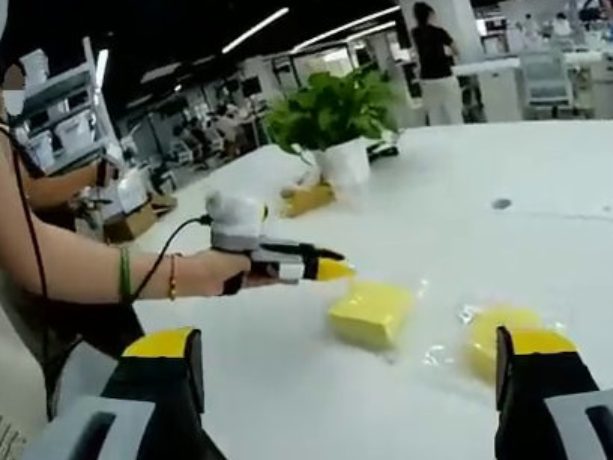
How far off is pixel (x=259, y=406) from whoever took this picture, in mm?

From where the picture was taken, pixel (x=259, y=406) is about 345 millimetres away.

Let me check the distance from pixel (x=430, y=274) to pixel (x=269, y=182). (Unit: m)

Pixel (x=430, y=274) and pixel (x=269, y=182) are 0.856 metres apart.

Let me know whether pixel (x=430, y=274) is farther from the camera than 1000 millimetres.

no

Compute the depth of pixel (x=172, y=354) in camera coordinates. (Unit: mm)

The estimated depth of pixel (x=172, y=354) from the camera is 96 millimetres.

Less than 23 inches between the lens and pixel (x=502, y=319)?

yes

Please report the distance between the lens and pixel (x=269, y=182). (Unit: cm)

The distance from the camera to pixel (x=269, y=182) is 119.7 centimetres.

